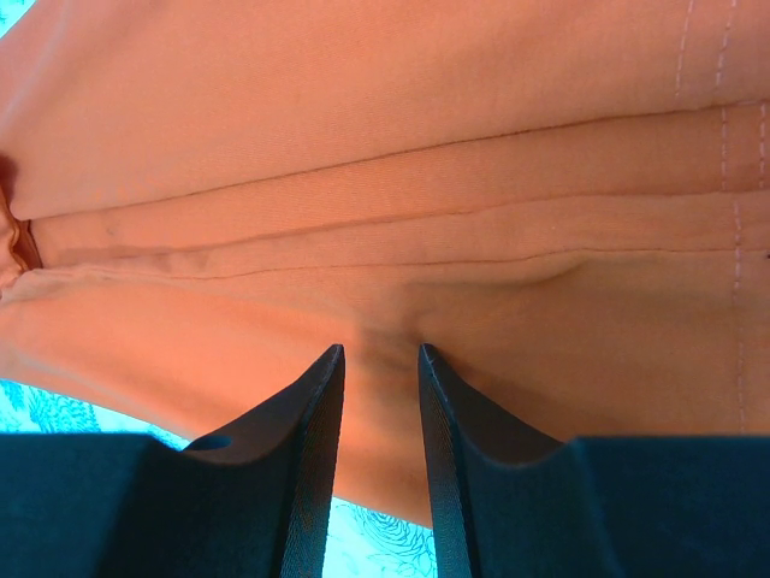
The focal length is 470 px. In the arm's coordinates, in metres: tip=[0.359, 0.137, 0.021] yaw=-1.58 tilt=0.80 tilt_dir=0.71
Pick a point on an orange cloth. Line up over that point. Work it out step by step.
Orange cloth: pixel (522, 187)
Spot straight below the gripper: (391, 348)
Error right in the image ≈ 0.039 m
Error up in the image ≈ 0.053 m
Image right, in the arm's axes = (cos(yaw), sin(yaw)) = (cos(-1.58), sin(-1.58)) = (-0.009, -1.000)
Image up, in the arm's axes = (-sin(yaw), cos(yaw)) = (1.000, -0.009)
Move = error right · image right + error up · image up = 0.039 · (-0.009, -1.000) + 0.053 · (1.000, -0.009) = (0.053, -0.039) m
New position = tip + move = (0.359, 0.137) + (0.053, -0.039) = (0.412, 0.098) m
Length of the move = √(0.053² + (-0.039)²) = 0.066 m
Already lined up (within 0.02 m)? 0.066 ≥ 0.02, so no
